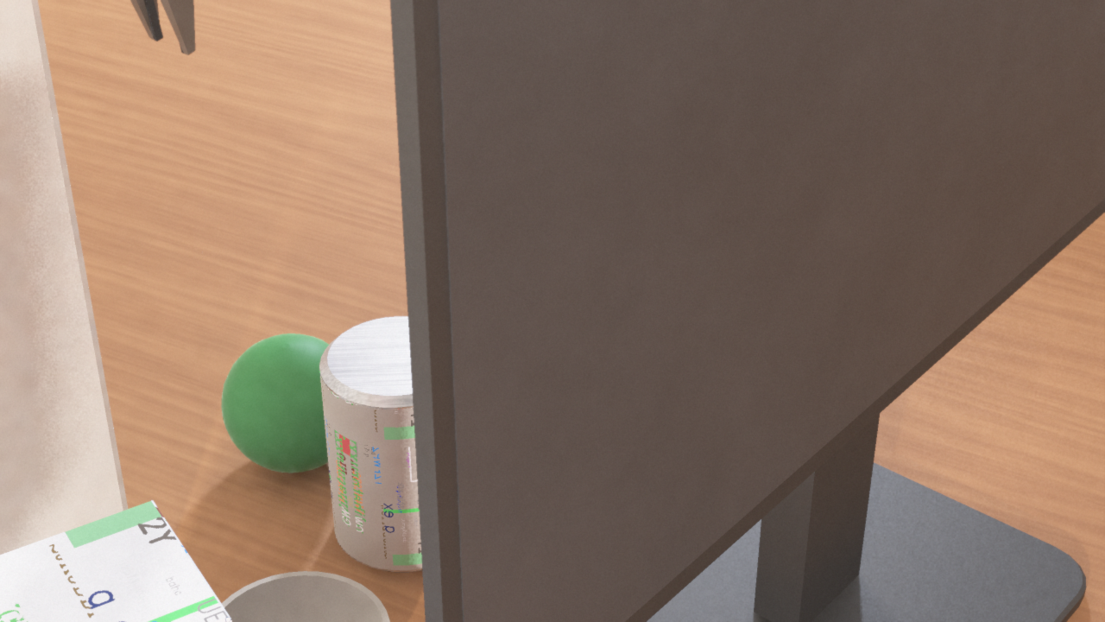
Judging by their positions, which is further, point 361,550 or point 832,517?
point 361,550

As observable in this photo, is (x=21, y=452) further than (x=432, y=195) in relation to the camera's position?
Yes

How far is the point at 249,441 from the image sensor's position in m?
0.901

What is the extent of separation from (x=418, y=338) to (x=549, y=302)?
5.4 centimetres

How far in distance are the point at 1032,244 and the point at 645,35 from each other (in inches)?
15.47

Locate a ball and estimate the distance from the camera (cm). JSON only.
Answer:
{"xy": [278, 403], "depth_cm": 89.0}

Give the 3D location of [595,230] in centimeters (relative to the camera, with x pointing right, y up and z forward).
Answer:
(1.3, 2.5, 53.6)

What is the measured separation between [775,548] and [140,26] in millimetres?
824

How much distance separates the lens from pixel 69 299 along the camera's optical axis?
0.724 m

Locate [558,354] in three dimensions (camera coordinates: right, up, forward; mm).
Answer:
(2, -14, 545)

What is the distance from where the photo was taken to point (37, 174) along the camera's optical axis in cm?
68.6

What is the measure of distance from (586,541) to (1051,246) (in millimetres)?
377

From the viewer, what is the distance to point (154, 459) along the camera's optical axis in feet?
3.107

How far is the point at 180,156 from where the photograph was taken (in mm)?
1231

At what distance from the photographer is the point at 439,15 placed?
44.2cm

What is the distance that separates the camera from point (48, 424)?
2.399 ft

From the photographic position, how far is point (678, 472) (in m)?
0.639

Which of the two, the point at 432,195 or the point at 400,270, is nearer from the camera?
the point at 432,195
